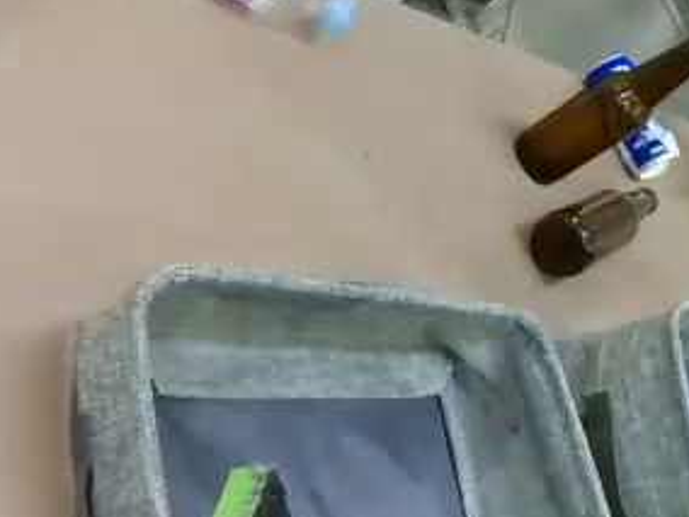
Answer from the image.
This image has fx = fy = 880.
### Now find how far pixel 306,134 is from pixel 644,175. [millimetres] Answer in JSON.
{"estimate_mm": 434}

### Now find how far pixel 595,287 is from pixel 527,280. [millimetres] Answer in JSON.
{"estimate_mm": 93}

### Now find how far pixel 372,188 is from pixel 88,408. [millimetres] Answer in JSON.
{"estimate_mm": 291}

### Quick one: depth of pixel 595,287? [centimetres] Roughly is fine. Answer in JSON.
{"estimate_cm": 73}

